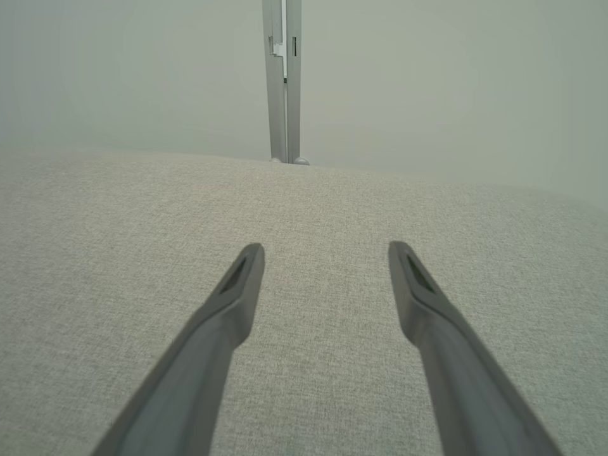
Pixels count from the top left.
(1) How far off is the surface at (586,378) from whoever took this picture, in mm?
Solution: ~188 millimeters
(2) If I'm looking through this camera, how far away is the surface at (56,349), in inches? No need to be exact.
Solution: ~8 inches
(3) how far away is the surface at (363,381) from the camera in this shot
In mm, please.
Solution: ~185 millimeters
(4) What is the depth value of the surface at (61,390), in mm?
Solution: ~181 millimeters
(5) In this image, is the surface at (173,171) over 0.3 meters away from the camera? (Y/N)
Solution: Y
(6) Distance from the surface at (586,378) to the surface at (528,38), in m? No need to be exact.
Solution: ~0.65 meters
